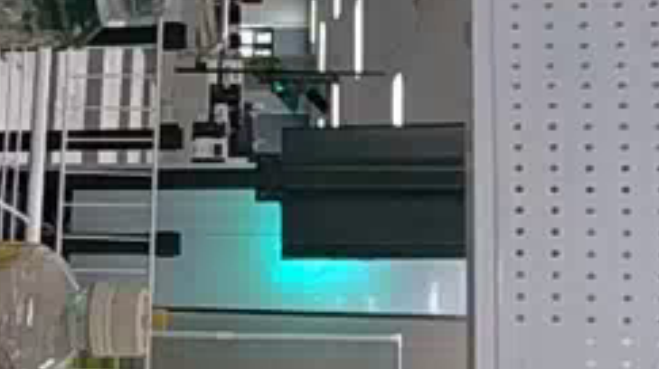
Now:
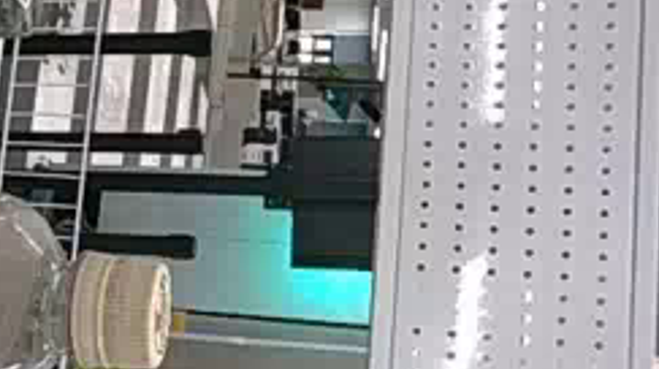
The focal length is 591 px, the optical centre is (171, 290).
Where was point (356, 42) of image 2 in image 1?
[295, 34]
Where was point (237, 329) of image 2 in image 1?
[222, 324]
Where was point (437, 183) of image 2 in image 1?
[531, 166]
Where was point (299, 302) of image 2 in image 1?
[286, 293]
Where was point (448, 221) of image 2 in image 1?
[544, 205]
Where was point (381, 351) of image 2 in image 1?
[484, 342]
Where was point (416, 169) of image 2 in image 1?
[508, 153]
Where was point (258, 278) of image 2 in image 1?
[246, 270]
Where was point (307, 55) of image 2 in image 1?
[248, 48]
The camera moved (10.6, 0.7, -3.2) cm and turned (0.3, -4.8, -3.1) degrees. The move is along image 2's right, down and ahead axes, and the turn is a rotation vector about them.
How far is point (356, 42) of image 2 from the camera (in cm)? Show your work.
Same point in image 1: (295, 34)
Lens distortion: small
With the camera's turn undone = (295, 34) rotated by (-0.3, 4.8, 3.1) degrees = (361, 41)
Shift in x = 361 - 356 = 5 px, too small to triangulate
Estimated depth ≈ 789.1 cm
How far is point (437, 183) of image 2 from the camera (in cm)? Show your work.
Same point in image 1: (531, 166)
Lens distortion: small
With the camera's turn undone = (531, 166) rotated by (-0.3, 4.8, 3.1) degrees = (609, 184)
Shift in x = 609 - 437 = 172 px
Pixels from centre = 609 - 171 = 438 px
Depth = (focal length · move right - pixels from centre · move ahead) / shift = (591 · 10.6 - 438 · (-3.2)) / 172 = (6264.6 - (-1401.6)) / 172 = 7666.2 / 172 = 44.6 cm
